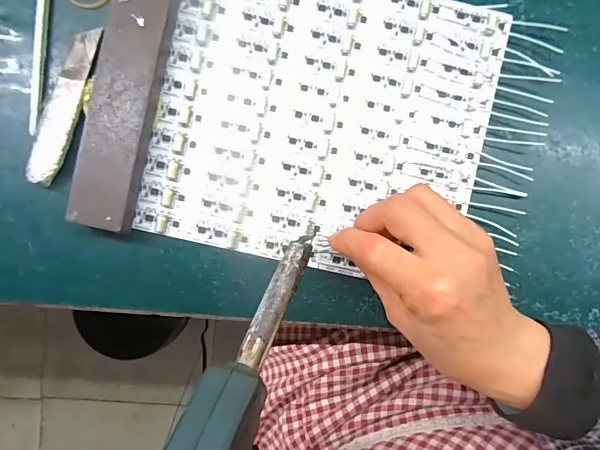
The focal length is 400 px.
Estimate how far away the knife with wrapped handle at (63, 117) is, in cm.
25.7
